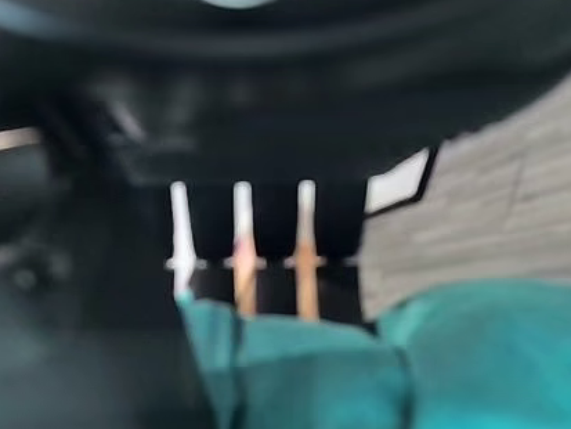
(1) Which is closer to the camera if you compare the spot at pixel column 112, row 274 and the spot at pixel column 141, row 186?
Solution: The closer one is the spot at pixel column 112, row 274.
(2) What's the spatial distance between the spot at pixel column 58, row 230 and the spot at pixel column 261, row 92?
Solution: It's about 0.037 meters.
(3) Report the depth value at the spot at pixel column 161, row 402.
Solution: 0.070 meters from the camera.
(4) What is the depth value of the spot at pixel column 71, row 224?
Solution: 0.064 meters.
(5) Using depth, how far is the spot at pixel column 71, row 224 from the spot at pixel column 512, row 53?
Solution: Just about 0.070 meters.
(6) How far into the scene is the spot at pixel column 261, row 92, counting from the camera?
Solution: Roughly 0.067 meters from the viewpoint.
(7) Camera distance of the spot at pixel column 512, row 53?
Solution: It's 0.065 meters away.
